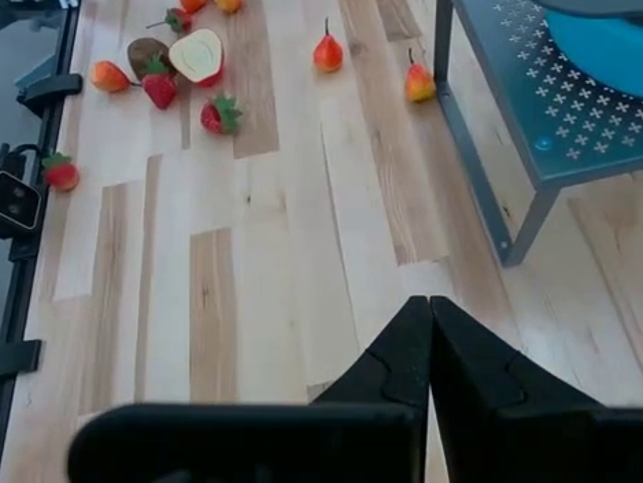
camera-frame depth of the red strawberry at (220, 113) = 42.6 cm
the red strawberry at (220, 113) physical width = 3.3 cm
